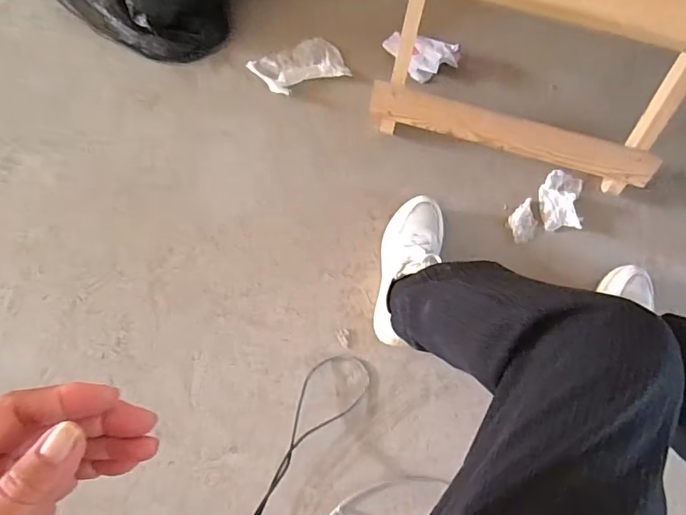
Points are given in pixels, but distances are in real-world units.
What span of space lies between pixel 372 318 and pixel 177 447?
375 millimetres

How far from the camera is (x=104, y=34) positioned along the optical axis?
0.860 meters

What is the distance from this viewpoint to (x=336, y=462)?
0.761 m

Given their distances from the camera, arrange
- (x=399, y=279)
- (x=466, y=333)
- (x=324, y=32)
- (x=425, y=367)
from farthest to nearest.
(x=324, y=32)
(x=425, y=367)
(x=399, y=279)
(x=466, y=333)

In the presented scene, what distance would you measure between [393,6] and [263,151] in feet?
1.179

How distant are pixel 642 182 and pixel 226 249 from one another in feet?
2.371

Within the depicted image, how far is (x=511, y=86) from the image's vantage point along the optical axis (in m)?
0.882

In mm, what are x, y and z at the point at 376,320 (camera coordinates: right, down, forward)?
(57, 106, 778)

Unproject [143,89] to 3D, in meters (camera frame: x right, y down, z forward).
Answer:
(-0.357, -0.303, 0.870)

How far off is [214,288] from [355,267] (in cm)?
24.1

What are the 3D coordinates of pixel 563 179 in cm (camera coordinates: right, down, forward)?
(39.8, -14.1, 82.1)

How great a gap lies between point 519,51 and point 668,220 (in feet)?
1.350

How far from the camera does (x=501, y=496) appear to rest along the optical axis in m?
0.287

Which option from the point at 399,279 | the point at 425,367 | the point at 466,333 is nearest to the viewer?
the point at 466,333

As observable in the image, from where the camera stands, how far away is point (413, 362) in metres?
0.788

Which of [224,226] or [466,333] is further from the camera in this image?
[224,226]

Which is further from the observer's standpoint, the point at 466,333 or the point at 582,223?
the point at 582,223

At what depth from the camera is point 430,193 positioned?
32.73 inches

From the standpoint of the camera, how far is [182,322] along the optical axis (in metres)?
0.798

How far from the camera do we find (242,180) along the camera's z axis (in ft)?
2.806

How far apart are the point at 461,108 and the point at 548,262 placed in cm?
31.4

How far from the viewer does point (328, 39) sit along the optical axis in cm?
87.8

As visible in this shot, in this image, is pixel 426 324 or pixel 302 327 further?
pixel 302 327
